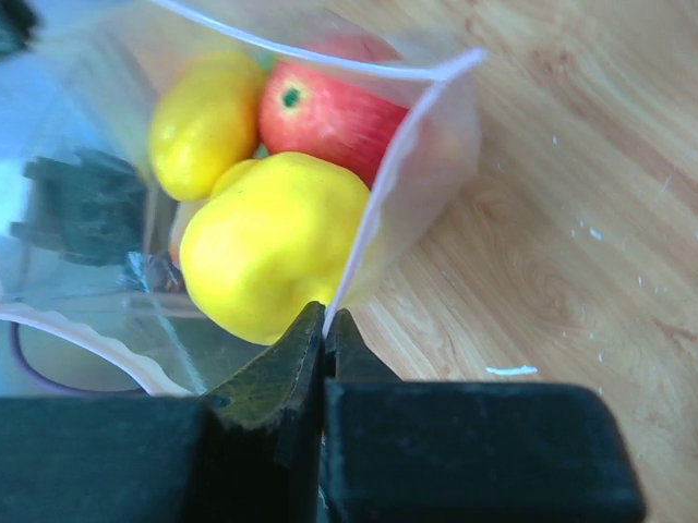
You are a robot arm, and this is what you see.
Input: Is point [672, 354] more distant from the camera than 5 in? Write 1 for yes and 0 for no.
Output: 1
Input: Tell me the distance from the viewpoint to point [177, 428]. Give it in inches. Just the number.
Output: 1.4
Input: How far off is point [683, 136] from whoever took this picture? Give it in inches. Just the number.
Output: 11.2
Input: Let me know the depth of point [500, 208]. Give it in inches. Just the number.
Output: 13.1
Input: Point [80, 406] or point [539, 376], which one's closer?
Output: point [80, 406]
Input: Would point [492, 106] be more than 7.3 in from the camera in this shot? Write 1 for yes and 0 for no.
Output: 1
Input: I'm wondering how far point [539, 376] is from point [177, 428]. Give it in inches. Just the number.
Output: 12.5
